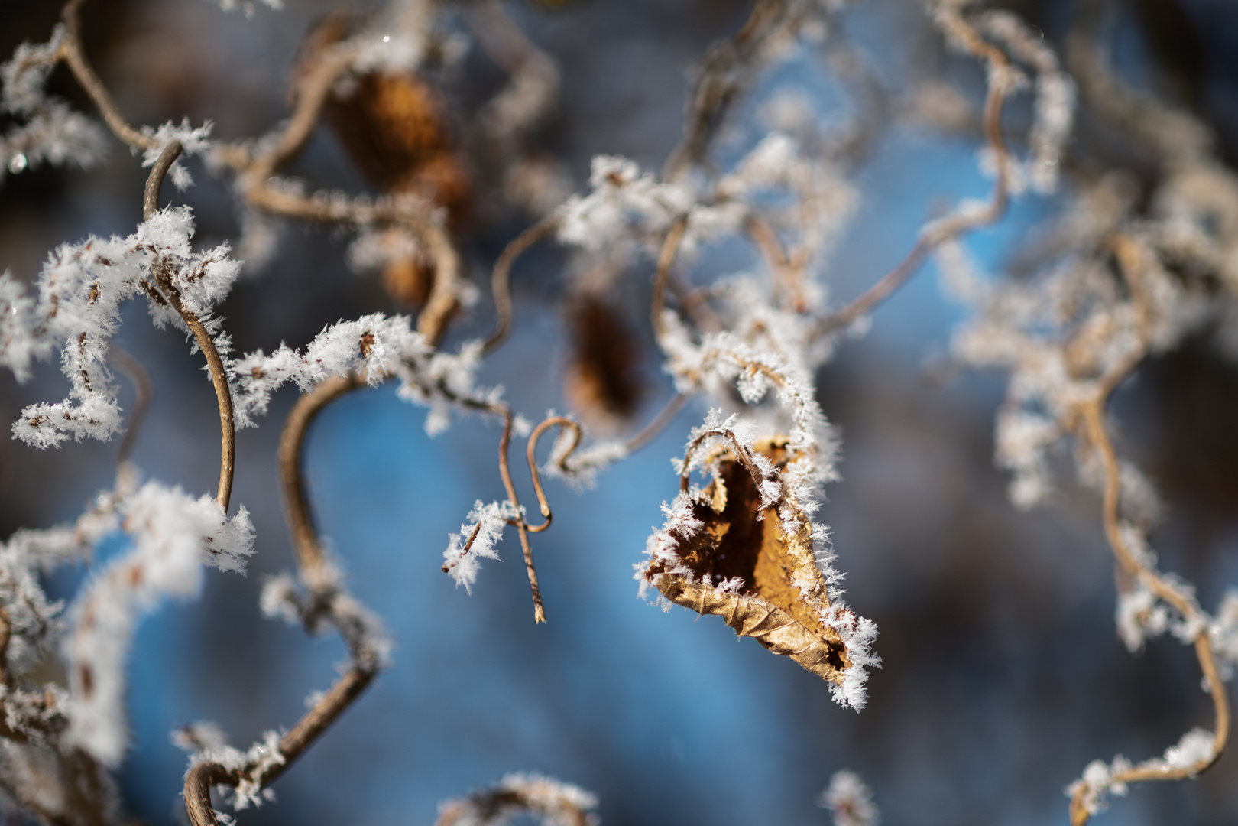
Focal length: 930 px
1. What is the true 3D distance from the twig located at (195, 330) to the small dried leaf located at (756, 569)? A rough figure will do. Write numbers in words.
Eleven centimetres
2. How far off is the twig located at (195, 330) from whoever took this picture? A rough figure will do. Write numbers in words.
Sixteen centimetres
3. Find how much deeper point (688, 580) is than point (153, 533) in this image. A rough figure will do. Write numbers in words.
Three centimetres
